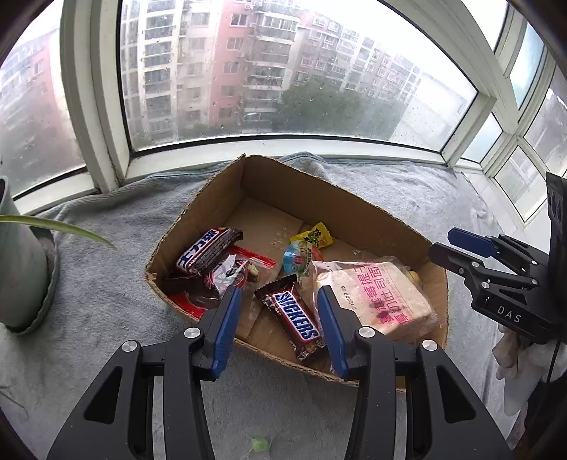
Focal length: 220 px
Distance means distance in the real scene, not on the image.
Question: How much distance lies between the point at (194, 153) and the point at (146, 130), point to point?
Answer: 8.0 cm

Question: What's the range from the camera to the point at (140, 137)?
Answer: 23.3 cm

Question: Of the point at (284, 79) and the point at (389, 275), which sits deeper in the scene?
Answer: the point at (284, 79)

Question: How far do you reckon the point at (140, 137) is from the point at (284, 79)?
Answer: 21.5 cm

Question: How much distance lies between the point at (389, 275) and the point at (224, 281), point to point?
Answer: 14.8 cm

